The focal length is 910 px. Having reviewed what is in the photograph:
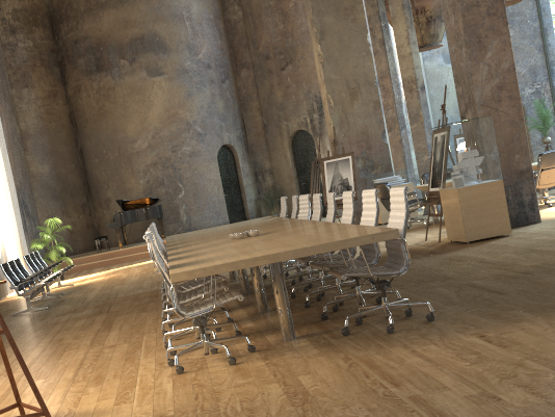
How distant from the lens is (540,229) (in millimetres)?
12100

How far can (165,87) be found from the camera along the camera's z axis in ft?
84.2

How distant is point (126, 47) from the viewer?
25547 millimetres

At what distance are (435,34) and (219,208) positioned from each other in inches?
305

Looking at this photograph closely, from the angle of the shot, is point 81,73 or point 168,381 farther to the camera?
point 81,73

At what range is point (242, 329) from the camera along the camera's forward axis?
8.20 meters

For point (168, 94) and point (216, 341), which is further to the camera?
point (168, 94)

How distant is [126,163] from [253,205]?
402cm

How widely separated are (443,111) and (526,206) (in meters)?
1.73

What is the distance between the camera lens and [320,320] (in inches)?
310

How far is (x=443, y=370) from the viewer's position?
208 inches

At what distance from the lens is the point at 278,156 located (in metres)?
27.5

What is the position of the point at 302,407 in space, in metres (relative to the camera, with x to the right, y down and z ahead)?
(0.14, 1.09, 4.98)

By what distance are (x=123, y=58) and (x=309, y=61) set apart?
17.2ft

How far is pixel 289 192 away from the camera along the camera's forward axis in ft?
89.8

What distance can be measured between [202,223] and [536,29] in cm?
1044

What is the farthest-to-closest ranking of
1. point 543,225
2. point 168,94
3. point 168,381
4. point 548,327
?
point 168,94 → point 543,225 → point 168,381 → point 548,327

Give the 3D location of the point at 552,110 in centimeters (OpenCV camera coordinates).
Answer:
(561, -198, 1973)

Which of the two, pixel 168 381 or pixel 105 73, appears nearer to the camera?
pixel 168 381

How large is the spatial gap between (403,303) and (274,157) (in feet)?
68.4

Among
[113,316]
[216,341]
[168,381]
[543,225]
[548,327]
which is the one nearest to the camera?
[548,327]

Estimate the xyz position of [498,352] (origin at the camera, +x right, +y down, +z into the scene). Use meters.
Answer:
(1.29, 0.85, 5.51)

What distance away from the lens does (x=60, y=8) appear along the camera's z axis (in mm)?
26390
